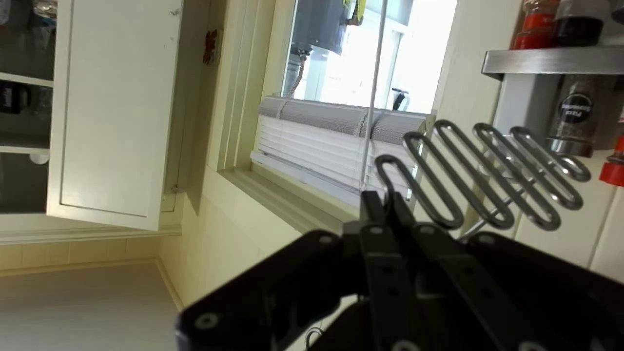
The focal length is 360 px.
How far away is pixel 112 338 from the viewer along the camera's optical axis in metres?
1.302

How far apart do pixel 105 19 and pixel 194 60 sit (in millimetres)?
332

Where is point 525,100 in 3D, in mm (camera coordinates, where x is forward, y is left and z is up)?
(399, -235, 86)

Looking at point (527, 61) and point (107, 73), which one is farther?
point (107, 73)

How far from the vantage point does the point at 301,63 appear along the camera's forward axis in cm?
160.6

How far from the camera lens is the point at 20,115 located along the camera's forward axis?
4.394 feet

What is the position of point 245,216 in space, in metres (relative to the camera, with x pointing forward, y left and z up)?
(1.081, 0.208, -0.119)

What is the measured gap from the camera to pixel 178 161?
5.090ft

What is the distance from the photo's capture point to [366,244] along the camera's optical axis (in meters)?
0.117

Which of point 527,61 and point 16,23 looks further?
point 16,23

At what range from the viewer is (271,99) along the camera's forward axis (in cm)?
118.0

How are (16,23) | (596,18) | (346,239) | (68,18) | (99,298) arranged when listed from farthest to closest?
1. (99,298)
2. (16,23)
3. (68,18)
4. (596,18)
5. (346,239)

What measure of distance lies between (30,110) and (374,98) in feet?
4.367

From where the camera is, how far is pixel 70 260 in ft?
5.608

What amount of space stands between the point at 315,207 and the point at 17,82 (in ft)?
3.827

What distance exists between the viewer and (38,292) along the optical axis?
58.80 inches

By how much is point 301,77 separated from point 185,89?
0.503m
